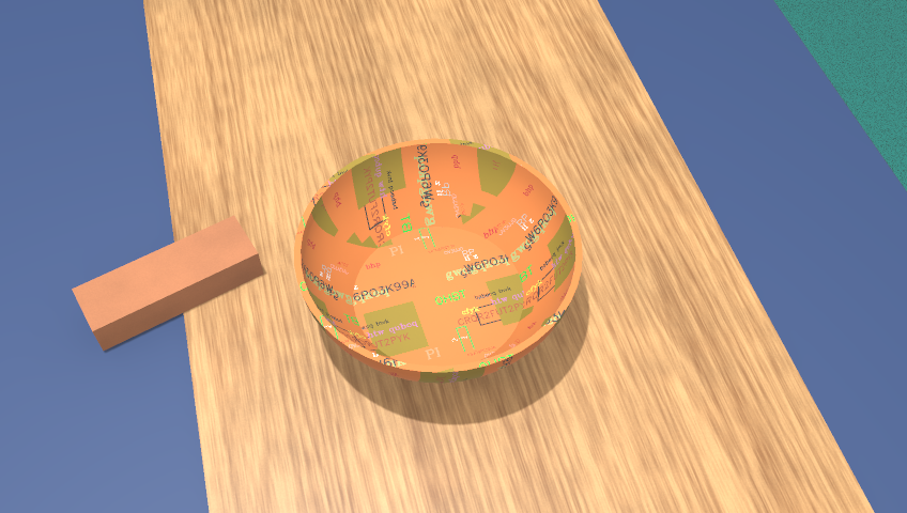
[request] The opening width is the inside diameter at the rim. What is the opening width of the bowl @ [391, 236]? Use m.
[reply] 0.13
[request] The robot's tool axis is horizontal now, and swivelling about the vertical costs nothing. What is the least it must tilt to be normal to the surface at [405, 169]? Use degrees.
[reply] 21
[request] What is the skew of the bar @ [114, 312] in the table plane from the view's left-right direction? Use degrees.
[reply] 32
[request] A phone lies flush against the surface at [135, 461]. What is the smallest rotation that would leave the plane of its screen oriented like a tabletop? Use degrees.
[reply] 0
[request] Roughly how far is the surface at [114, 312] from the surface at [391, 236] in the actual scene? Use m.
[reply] 0.15
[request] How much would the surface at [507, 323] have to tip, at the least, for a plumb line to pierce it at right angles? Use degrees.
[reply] 0
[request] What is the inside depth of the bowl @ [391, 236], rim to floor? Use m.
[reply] 0.04
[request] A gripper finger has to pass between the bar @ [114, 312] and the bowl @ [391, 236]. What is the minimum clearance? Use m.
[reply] 0.03
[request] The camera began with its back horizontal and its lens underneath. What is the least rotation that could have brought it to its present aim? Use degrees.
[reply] 35
